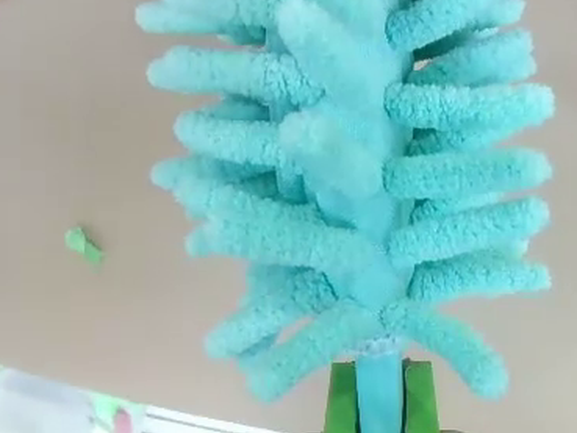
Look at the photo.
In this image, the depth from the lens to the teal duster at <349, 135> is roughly 8.9 centimeters.
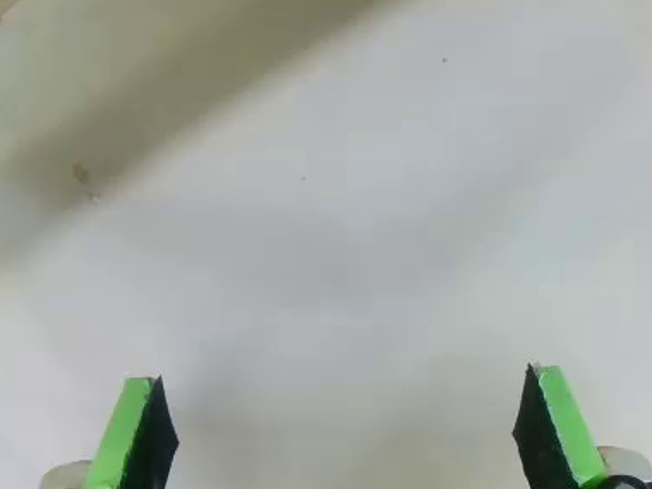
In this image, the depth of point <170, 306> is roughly 24.5 centimeters.
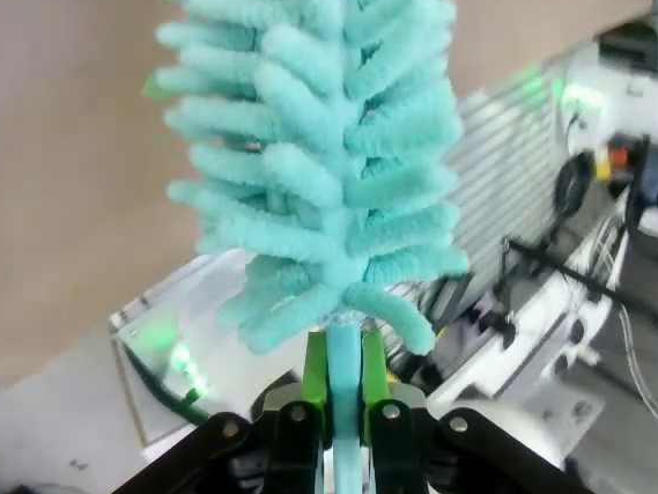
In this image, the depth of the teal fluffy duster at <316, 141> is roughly 8.8 centimeters.
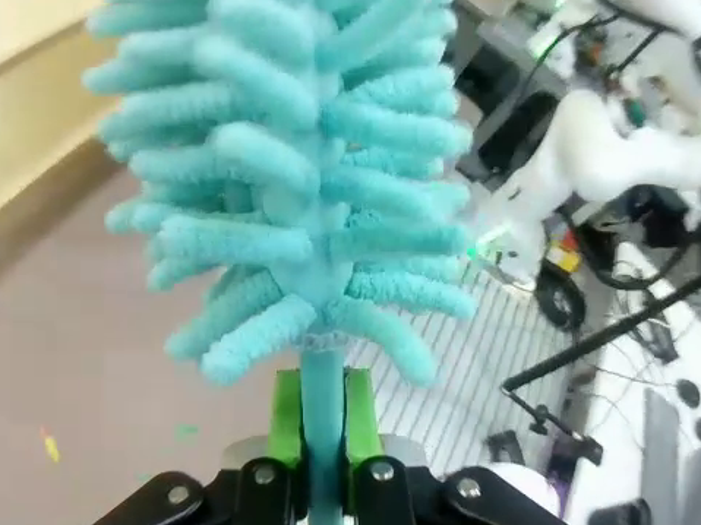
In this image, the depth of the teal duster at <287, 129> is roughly 8.5 centimeters.
